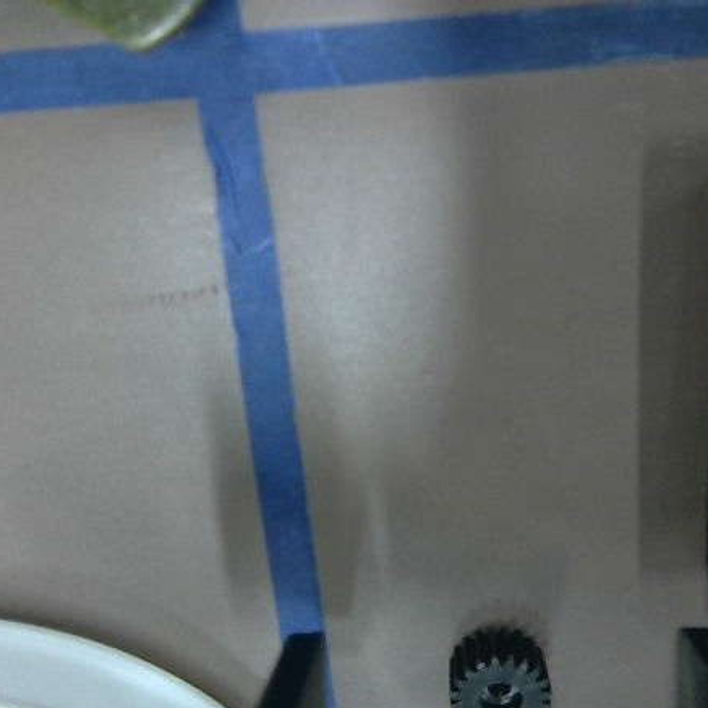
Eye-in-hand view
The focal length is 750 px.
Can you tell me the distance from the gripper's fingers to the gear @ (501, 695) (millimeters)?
about 9mm
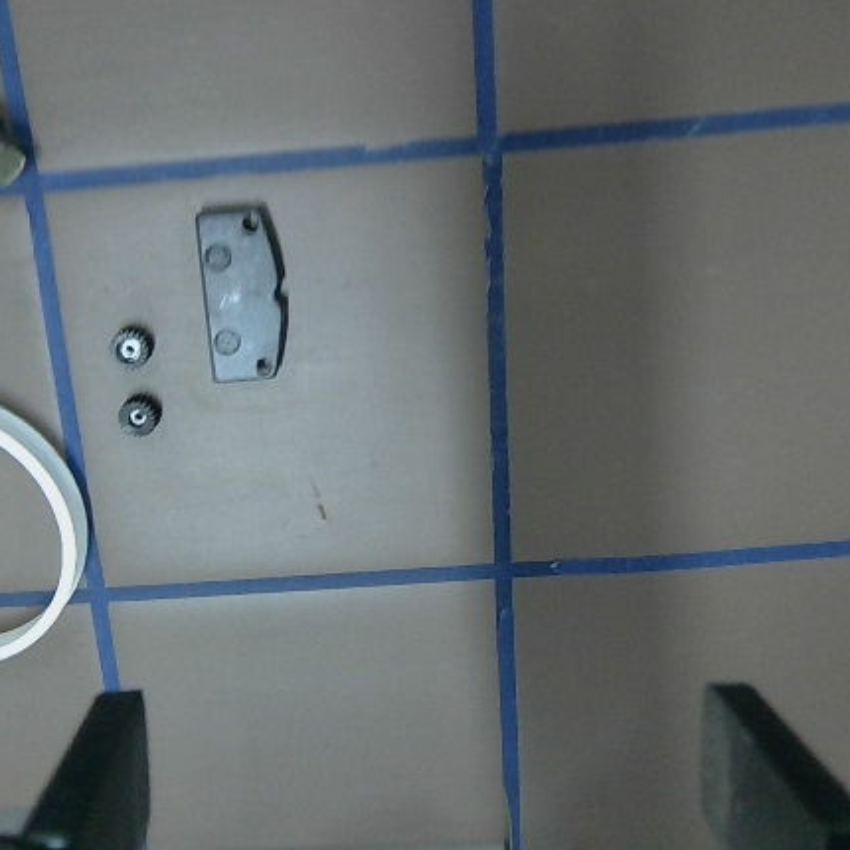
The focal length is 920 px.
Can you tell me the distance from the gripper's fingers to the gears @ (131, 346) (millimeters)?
about 351mm
